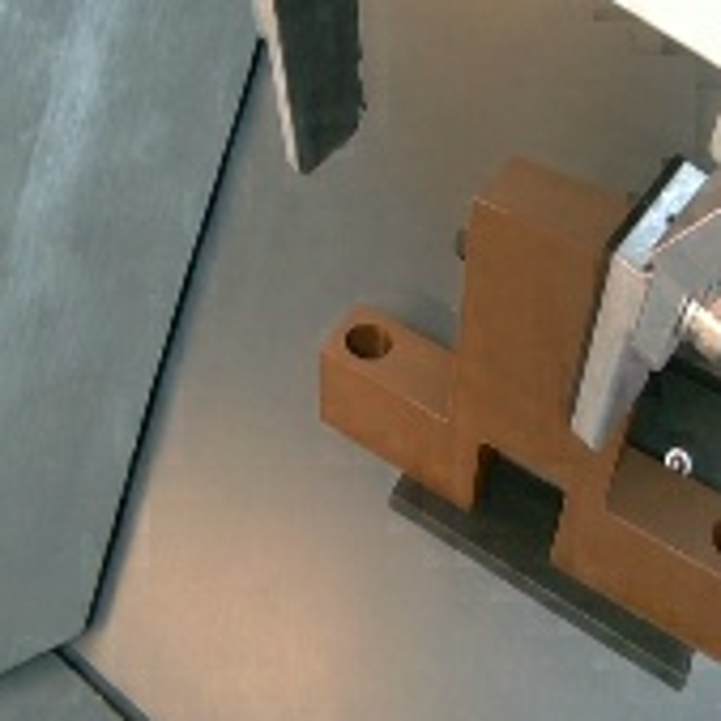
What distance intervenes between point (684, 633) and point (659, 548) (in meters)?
0.029

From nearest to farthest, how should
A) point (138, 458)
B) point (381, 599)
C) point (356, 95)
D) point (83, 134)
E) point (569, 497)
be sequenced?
1. point (356, 95)
2. point (569, 497)
3. point (381, 599)
4. point (83, 134)
5. point (138, 458)

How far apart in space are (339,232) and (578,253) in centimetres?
15.6

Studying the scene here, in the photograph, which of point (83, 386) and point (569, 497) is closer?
point (569, 497)

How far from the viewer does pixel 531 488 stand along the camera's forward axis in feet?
0.888

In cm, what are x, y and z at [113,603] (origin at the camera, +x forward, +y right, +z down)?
(36.6, -13.3, 9.9)

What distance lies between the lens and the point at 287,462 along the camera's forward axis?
329mm

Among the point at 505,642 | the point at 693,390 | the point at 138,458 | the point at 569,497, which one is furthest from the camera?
the point at 138,458

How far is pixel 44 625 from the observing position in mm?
355

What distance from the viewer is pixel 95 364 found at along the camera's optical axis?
0.346 m

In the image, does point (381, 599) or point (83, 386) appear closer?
point (381, 599)

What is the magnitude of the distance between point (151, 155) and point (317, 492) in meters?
0.150

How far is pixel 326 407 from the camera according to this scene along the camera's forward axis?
0.284 m

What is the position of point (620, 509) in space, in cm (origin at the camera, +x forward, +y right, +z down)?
(22.3, 9.0, 3.9)

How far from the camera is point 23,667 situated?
1.204 feet

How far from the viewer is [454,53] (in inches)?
12.24

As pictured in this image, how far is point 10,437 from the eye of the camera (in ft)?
1.115

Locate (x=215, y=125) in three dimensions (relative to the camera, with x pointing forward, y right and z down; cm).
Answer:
(34.7, -7.3, -8.9)

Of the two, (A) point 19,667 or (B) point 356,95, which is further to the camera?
(A) point 19,667

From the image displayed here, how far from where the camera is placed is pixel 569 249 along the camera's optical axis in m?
0.193

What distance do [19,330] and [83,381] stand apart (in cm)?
3.4

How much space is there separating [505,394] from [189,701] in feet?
0.709

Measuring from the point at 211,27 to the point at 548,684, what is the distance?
28.1cm
